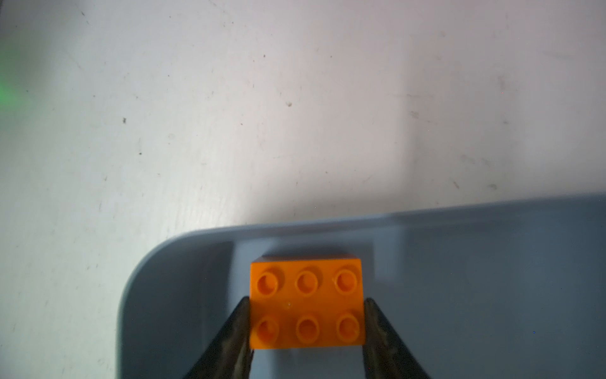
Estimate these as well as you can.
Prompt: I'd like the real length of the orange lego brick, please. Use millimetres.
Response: I'd say 46 millimeters.

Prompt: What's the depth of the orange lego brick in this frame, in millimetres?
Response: I'd say 84 millimeters.

